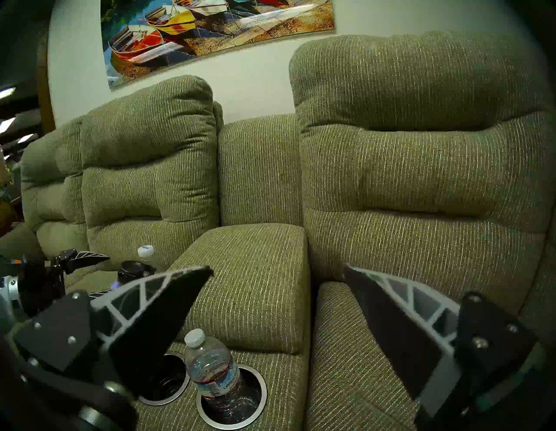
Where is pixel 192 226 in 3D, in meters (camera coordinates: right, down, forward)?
(-0.260, 0.049, 0.659)

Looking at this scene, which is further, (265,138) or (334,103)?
(265,138)

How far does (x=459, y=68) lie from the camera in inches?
13.44

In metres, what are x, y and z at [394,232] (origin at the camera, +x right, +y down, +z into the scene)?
(0.281, 0.051, 0.478)

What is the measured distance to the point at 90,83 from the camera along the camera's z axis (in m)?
1.007

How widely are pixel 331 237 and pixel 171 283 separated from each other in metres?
0.510

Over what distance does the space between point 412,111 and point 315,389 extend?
0.595 m

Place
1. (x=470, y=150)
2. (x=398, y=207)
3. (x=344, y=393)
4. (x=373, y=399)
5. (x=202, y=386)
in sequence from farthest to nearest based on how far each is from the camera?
1. (x=398, y=207)
2. (x=470, y=150)
3. (x=344, y=393)
4. (x=373, y=399)
5. (x=202, y=386)

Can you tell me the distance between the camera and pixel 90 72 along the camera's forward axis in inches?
38.31

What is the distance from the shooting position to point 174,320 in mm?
81

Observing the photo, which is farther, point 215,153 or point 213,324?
point 215,153

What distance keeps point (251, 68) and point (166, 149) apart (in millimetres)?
535

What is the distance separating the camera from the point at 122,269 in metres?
0.361

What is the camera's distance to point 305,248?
0.528 metres

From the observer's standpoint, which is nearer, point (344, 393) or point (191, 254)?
point (344, 393)

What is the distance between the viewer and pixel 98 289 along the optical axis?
63.4 cm

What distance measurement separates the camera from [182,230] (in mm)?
653

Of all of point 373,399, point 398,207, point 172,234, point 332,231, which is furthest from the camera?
point 172,234

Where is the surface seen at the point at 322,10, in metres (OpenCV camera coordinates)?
(0.191, -0.808, 0.714)

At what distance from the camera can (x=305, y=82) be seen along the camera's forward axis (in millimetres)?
537

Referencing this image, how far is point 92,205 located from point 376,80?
100.7 centimetres

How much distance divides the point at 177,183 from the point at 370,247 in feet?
1.914
